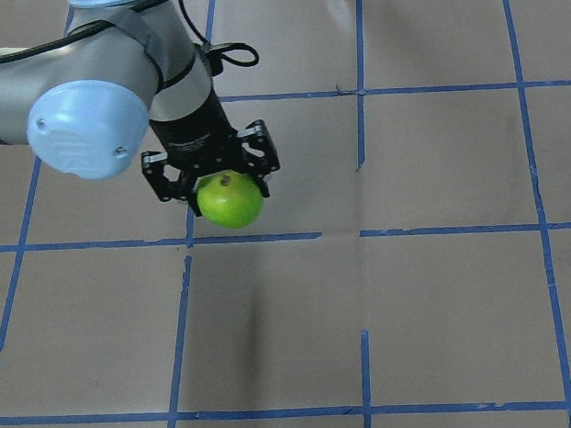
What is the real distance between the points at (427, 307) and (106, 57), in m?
0.51
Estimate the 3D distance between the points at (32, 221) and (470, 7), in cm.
74.9
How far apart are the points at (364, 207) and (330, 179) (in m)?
0.07
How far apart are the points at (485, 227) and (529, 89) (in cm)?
24.3
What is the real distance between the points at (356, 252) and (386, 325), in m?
0.11
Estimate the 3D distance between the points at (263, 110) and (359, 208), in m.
0.23
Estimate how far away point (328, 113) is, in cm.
97.4
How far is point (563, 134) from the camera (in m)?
0.94
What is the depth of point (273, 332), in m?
0.83
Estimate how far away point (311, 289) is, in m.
0.85
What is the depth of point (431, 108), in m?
0.96
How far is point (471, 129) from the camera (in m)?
0.94
